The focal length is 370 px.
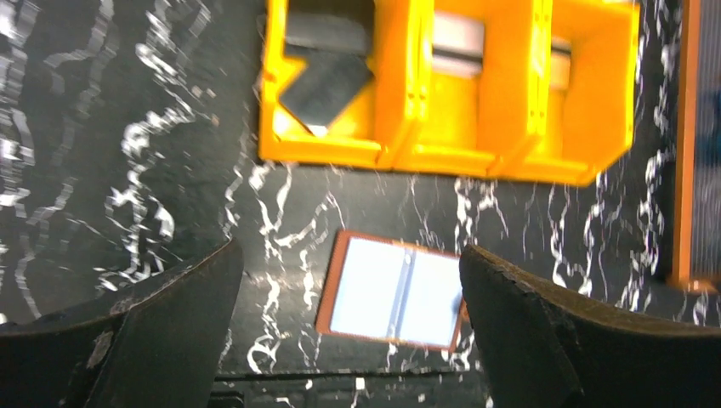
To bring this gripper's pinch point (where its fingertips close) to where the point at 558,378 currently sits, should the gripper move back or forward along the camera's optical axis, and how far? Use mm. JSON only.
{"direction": "back", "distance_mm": 72}

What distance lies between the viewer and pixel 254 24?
33.7 centimetres

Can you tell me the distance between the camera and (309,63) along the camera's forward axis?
34.6 cm

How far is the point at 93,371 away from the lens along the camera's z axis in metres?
0.066

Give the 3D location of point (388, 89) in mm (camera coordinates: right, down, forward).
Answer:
(31, -106, 329)

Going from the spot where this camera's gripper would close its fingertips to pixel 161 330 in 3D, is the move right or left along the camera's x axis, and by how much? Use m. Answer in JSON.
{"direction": "left", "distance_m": 0.045}

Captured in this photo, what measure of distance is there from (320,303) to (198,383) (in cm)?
25.8

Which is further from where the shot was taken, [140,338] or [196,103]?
[196,103]

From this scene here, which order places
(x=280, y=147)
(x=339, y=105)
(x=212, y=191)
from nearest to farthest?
(x=280, y=147) < (x=212, y=191) < (x=339, y=105)

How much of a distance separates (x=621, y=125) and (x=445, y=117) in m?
0.177

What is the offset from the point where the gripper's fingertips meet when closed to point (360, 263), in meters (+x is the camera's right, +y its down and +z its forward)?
(0.009, 0.039, 0.221)

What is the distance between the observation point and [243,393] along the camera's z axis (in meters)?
0.349

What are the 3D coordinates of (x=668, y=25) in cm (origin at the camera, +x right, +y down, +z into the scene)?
(42.0, -24.3, 48.4)

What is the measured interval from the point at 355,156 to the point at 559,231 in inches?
11.20

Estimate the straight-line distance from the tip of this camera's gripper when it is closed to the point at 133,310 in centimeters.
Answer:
8.3

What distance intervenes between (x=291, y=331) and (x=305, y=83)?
0.237 meters

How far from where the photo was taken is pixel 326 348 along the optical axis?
367mm

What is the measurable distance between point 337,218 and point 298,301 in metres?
0.090

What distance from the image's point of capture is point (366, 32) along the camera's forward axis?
358mm

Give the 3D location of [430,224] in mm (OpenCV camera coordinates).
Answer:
(82, 19, 395)

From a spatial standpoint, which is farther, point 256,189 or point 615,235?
point 615,235

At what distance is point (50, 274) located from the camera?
0.299 m

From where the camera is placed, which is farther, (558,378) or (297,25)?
(297,25)

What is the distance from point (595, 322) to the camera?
0.233 ft

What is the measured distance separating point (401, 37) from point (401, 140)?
0.282 feet

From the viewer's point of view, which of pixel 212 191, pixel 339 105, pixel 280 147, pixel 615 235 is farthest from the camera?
pixel 615 235

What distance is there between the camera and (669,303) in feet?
1.652
